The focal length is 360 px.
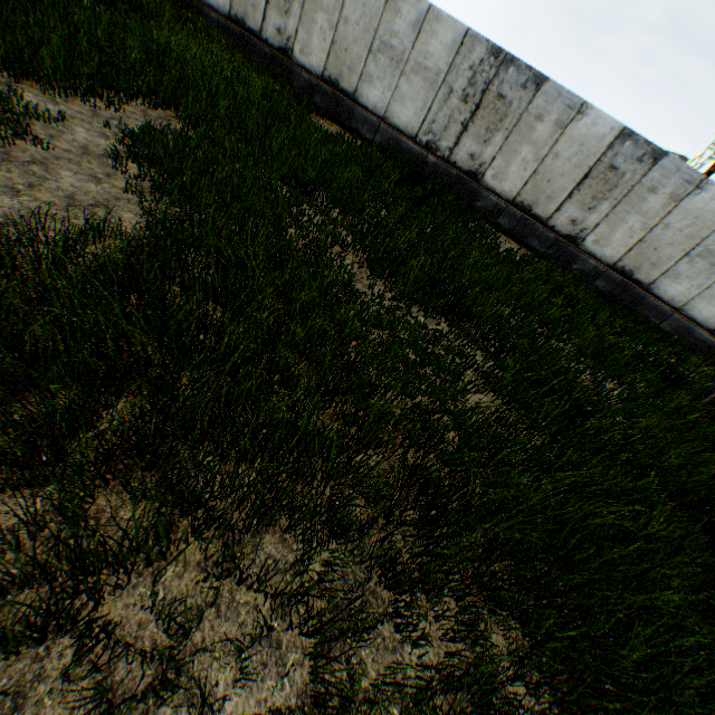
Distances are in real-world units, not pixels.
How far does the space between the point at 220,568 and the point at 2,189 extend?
4826mm

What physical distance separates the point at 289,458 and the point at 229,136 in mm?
6907

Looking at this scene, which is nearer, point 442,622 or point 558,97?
point 442,622

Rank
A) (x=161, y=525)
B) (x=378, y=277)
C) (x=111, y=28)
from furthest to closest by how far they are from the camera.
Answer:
(x=111, y=28) > (x=378, y=277) > (x=161, y=525)

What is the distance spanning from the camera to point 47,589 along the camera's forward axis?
6.98ft

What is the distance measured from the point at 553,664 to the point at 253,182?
738cm

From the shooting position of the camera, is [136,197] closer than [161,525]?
No

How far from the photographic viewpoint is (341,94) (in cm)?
1159

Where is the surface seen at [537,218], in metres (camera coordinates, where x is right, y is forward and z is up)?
(5.69, 11.27, 4.39)

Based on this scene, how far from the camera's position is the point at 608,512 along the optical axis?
4.35m

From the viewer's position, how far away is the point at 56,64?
6.22 meters

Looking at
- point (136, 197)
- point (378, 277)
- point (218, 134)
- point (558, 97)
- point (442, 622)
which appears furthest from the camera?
point (558, 97)

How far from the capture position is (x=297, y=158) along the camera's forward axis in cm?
757

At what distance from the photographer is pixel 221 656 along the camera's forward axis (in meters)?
2.25

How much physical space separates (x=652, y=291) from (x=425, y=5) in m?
10.6

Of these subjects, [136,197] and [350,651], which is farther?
[136,197]

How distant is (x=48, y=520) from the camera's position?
7.67 feet

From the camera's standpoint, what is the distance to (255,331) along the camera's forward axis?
3.67m

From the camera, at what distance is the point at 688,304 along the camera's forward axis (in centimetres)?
1092

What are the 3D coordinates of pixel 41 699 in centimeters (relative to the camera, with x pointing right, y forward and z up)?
(-164, 186, -178)

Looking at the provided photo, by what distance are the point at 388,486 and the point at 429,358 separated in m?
2.40

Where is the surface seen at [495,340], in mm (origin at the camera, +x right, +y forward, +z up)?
(2402, 6223, 301)

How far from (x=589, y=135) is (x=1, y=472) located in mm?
13330
